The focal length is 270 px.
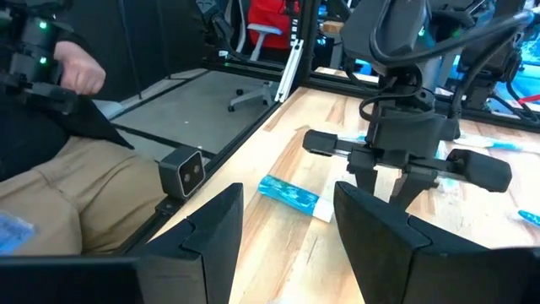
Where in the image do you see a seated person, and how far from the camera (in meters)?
[58, 160], 0.611 meters

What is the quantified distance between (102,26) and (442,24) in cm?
243.1

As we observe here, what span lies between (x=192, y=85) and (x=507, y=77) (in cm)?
270.6

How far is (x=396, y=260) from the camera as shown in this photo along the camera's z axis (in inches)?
2.58

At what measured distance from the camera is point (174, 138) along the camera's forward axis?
198.3 cm

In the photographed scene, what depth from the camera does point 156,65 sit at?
8.812ft

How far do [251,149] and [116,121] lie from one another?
2.088 metres

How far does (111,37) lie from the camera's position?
7.069 ft

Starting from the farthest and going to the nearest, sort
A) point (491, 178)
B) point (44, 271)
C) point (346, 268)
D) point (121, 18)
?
point (121, 18) → point (346, 268) → point (491, 178) → point (44, 271)

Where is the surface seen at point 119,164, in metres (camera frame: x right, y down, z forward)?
(-0.364, 0.036, 0.666)

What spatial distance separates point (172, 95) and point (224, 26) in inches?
83.75

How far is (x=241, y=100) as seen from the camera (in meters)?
2.417

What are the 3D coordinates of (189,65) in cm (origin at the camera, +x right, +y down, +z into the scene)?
(-87.8, -92.9, 303.8)

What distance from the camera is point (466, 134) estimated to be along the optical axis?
0.498m

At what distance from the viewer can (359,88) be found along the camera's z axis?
2.026ft

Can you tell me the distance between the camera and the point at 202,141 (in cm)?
196.9

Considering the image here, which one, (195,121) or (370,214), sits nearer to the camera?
(370,214)

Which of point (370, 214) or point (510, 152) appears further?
point (510, 152)
